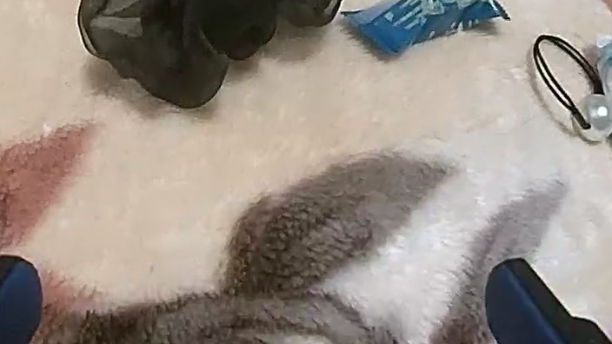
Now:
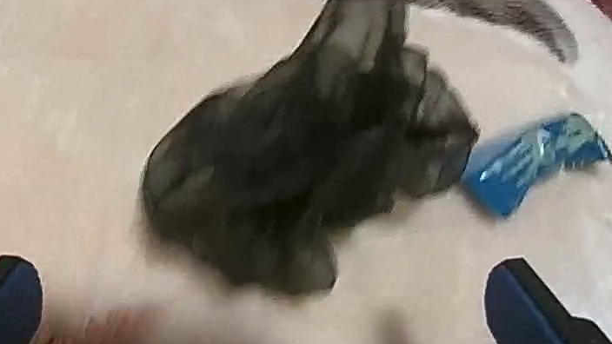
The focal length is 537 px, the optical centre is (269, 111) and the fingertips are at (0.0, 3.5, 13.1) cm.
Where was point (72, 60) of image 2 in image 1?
out of view
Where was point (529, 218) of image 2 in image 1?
[423, 59]
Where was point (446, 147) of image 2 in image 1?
out of view
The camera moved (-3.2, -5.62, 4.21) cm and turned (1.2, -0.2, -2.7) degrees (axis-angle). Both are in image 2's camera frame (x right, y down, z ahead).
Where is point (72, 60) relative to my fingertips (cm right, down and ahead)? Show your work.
Same point in image 1: out of view, so can't triangulate
Estimated depth ~ 21.9 cm
Right of the camera ~ -8.5 cm
Down from the camera ~ -2.2 cm
From the fingertips = (right, down, depth) - fingertips = (-8.5, -2.2, 21.9) - (0.0, 3.5, 13.1) = (-8.5, -5.7, 8.8) cm
Between the fingers? no
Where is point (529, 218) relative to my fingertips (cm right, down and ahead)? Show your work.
Same point in image 1: (423, 59)
Lens distortion: too large to triangulate
Estimated depth ~ 19.1 cm
Right of the camera ~ 10.3 cm
Down from the camera ~ 4.2 cm
From the fingertips = (right, down, depth) - fingertips = (10.3, 4.2, 19.1) - (0.0, 3.5, 13.1) = (10.3, 0.7, 6.0) cm
Between the fingers? no
